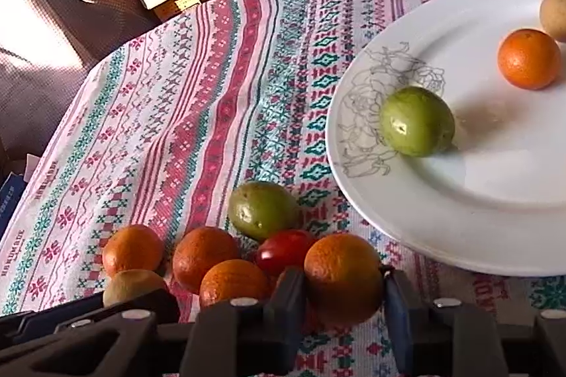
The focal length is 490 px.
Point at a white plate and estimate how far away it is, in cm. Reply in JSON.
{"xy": [500, 205], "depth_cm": 18.4}
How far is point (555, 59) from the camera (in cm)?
20.8
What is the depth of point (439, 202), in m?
0.192
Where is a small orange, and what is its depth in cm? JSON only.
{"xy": [530, 55], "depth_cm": 20.9}
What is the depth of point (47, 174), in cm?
35.5
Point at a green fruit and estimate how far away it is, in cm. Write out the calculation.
Location: (416, 118)
Edges: (380, 121), (454, 121)
Apparent span = 454 - 380 = 74 px
Actual span ~ 3.2 cm
Depth = focal length * actual span / apparent span = 490 * 3.2 / 74 = 21.2 cm
